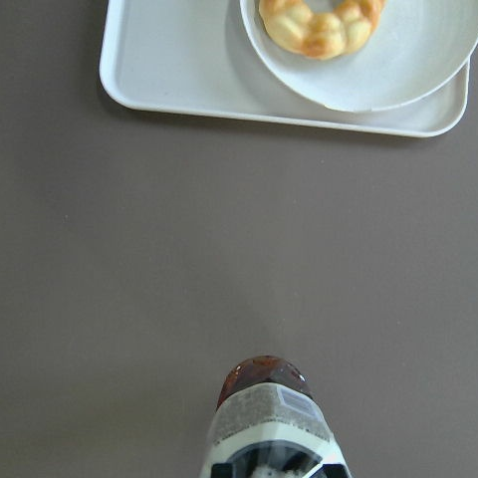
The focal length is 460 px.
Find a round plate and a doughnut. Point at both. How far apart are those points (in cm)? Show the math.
Round plate: pixel (415, 74), depth ≈ 38.0 cm
Doughnut: pixel (322, 19), depth ≈ 36.7 cm
Offset in the image plane ≈ 8.9 cm
Depth offset = 38.0 - 36.7 = 1.3 cm
Total distance = √(offset in the image plane² + depth offset²) = √(8.9² + 1.3²) = 9.0 cm
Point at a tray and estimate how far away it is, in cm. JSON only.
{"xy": [168, 64], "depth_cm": 39.9}
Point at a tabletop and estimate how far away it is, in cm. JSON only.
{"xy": [68, 299], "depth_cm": 38.5}
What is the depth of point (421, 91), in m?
0.366
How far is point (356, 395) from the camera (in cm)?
36.9
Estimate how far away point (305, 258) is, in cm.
38.0
